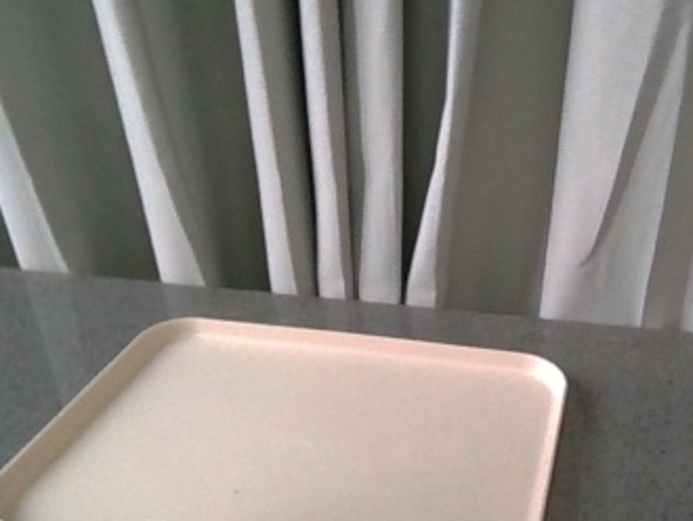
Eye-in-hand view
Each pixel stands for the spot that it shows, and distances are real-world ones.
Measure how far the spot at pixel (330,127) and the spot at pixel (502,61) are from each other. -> 12.8cm
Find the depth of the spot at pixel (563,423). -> 50.9cm
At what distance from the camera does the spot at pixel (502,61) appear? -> 56.3cm
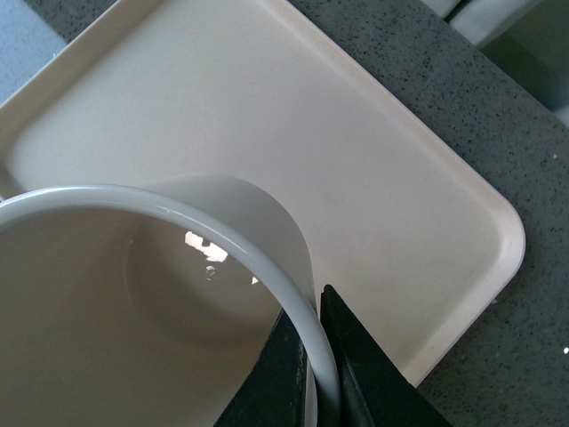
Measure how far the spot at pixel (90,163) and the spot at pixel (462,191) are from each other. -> 23.5cm
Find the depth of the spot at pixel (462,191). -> 22.7cm
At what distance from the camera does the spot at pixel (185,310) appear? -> 15.9cm
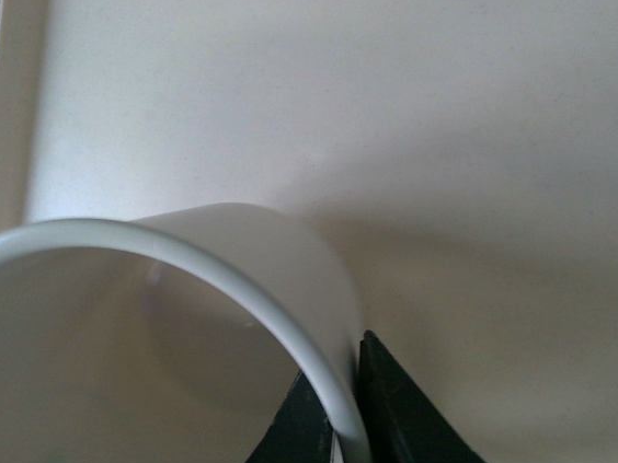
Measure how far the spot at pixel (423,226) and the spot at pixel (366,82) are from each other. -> 5.5cm
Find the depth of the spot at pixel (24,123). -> 20.5cm
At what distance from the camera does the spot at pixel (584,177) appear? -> 13.7cm
